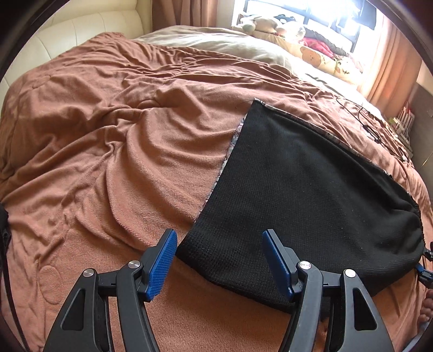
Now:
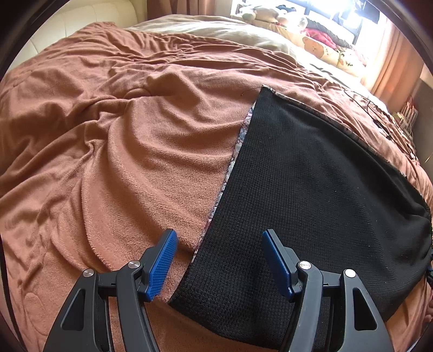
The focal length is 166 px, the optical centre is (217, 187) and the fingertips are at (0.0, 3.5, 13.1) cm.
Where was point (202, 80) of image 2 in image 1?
[203, 94]
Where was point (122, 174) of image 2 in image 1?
[141, 167]
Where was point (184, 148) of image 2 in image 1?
[188, 150]
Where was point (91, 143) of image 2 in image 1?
[111, 144]
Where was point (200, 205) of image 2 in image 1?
[199, 191]
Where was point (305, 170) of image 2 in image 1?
[284, 167]
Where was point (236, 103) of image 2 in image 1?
[231, 114]
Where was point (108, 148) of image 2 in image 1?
[128, 148]
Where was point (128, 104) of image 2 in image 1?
[142, 113]
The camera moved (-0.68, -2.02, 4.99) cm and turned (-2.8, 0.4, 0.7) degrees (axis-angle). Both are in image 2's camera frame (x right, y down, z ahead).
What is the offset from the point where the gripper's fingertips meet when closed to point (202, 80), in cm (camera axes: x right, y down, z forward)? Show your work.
Same point in image 1: (203, 94)
Lens distortion: too large to triangulate
Estimated depth: about 24.0 cm
Right of the camera: about -2.6 cm
Down from the camera: about -18.4 cm
From the fingertips = (right, down, depth) - fingertips = (-2.6, -18.4, 24.0) - (0.0, 3.5, 13.1) = (-2.6, -21.9, 10.9) cm
If I closed now, would that point be between the fingertips? no
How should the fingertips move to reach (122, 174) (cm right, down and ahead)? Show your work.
Same point in image 1: (141, 167)
Lens distortion: too large to triangulate
Estimated depth: about 13.9 cm
Right of the camera: about -9.1 cm
Down from the camera: about -1.2 cm
From the fingertips = (right, down, depth) - fingertips = (-9.1, -1.2, 13.9) - (0.0, 3.5, 13.1) = (-9.1, -4.7, 0.8) cm
If I closed now, would that point be between the fingertips? no
